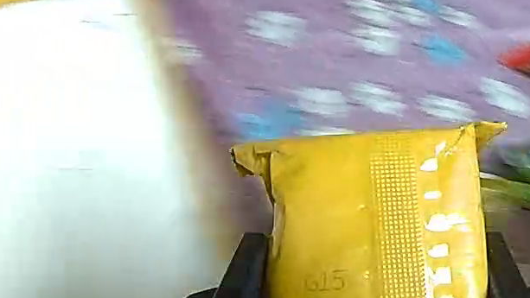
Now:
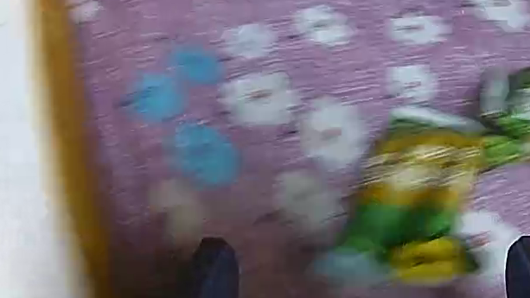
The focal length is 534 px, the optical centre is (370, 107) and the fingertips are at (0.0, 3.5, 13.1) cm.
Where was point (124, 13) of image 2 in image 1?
[220, 63]
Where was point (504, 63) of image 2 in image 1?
[506, 138]
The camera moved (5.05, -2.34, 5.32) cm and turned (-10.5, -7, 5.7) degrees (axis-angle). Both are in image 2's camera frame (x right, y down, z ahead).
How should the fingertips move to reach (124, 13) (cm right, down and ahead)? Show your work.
Match in image 1: (220, 63)
Lens distortion: too large to triangulate
Estimated depth ≈ 19.1 cm
Right of the camera ≈ -9.7 cm
Down from the camera ≈ -3.7 cm
From the fingertips = (right, down, depth) − fingertips = (-9.7, -3.7, 19.1) − (0.0, 3.5, 13.1) = (-9.7, -7.2, 6.0) cm
If I closed now, would that point be between the fingertips? no
